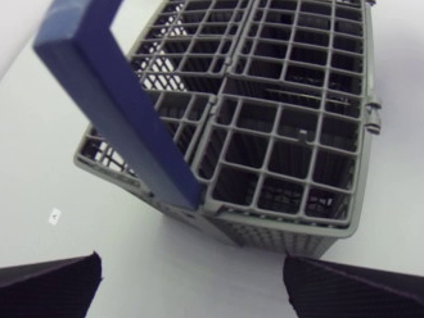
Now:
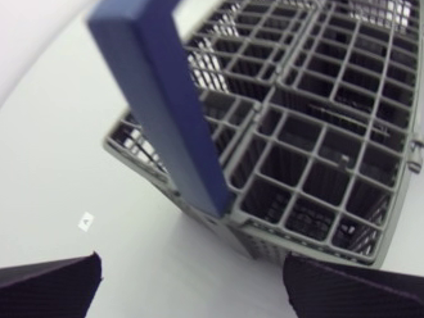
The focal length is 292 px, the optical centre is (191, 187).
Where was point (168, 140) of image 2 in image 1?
moved
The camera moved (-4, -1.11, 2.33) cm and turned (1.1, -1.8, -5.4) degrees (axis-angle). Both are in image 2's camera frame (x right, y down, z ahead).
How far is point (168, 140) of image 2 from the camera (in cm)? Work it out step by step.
In image 1: it moved, so can't triangulate
Estimated depth ≈ 7.8 cm
